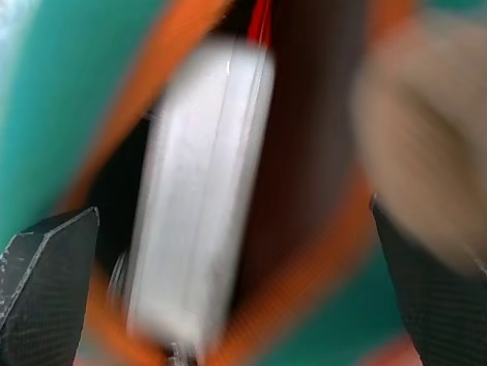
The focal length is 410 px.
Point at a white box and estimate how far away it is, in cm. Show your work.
Pixel: (200, 203)
Endpoints: (166, 344), (225, 38)
Span in the image = √((225 - 166)² + (344 - 38)²) = 312 px
Real span ≈ 7.5 cm
Distance = focal length · real span / span in the image = 410 · 7.5 / 312 = 9.9 cm
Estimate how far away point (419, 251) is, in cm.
7.3
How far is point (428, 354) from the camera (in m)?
0.075
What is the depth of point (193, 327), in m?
0.103
